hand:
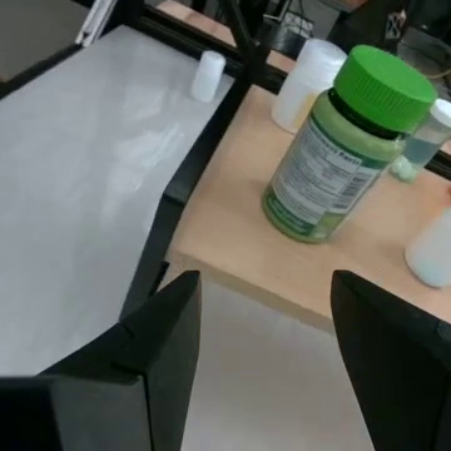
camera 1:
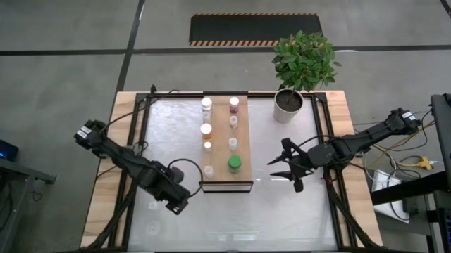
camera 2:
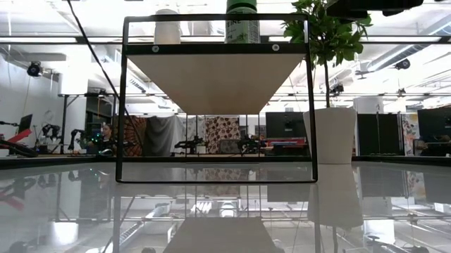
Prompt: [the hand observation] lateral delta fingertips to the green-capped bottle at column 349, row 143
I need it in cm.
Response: right: 3.8 centimeters

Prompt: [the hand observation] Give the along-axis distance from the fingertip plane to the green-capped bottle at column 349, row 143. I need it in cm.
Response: approximately 8.6 centimeters

